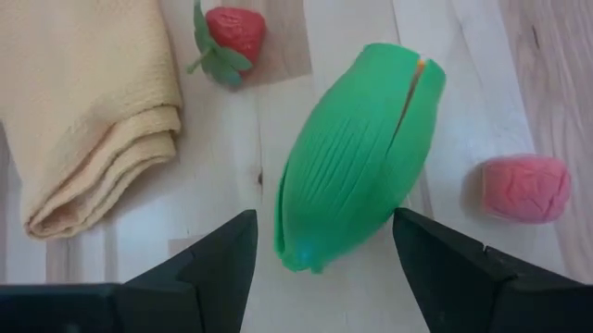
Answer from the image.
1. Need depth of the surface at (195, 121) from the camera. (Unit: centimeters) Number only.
16.6
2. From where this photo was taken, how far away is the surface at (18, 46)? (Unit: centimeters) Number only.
18.5
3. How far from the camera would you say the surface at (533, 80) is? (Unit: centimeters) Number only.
12.6
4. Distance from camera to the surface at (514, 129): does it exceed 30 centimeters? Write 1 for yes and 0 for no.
0
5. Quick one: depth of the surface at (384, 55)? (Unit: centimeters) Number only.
10.3
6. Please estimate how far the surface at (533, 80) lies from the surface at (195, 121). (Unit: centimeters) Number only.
16.1
